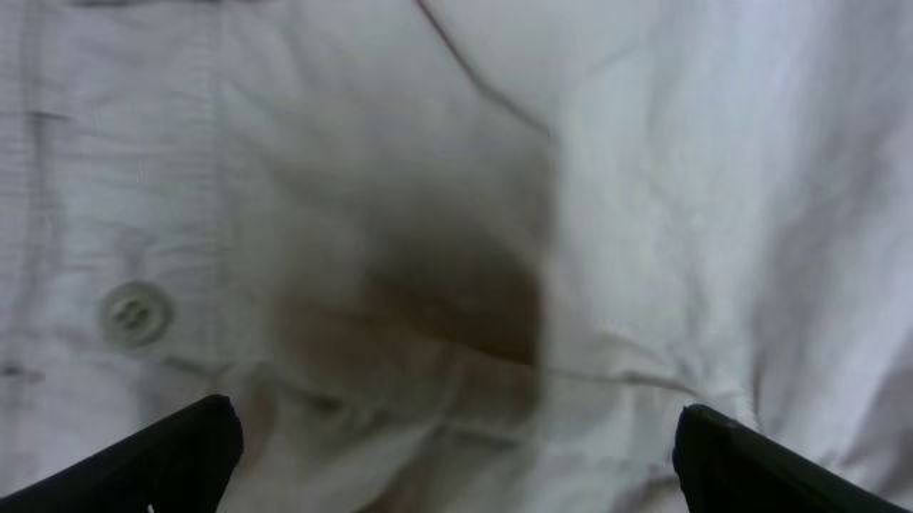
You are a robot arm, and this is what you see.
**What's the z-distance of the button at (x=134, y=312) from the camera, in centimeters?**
13.6 cm

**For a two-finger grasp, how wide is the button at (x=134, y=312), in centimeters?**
2.2 cm

